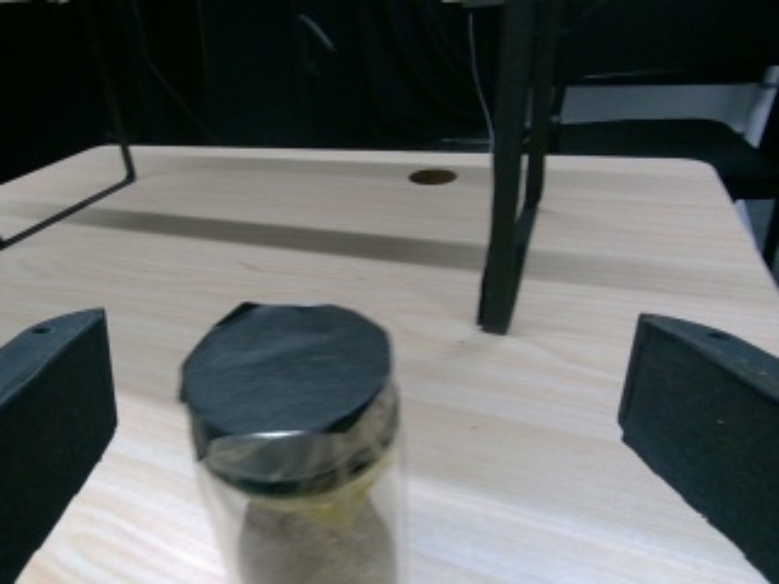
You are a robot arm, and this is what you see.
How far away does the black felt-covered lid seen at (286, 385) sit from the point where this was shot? 12.7 centimeters
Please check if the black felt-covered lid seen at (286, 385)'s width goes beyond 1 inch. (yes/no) yes
